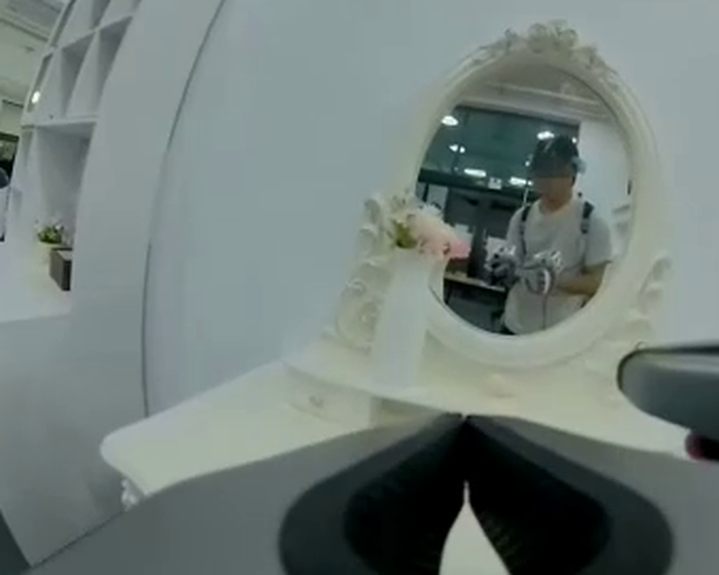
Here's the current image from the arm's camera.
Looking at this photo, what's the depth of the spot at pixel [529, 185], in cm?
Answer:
58.3 centimetres
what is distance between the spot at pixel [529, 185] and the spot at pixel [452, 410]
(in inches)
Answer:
18.8 inches
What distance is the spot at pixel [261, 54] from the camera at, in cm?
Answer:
79.9 centimetres
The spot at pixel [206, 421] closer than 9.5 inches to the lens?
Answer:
No
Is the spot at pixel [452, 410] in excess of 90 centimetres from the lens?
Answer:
No
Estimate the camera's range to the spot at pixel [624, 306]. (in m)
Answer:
0.461 metres
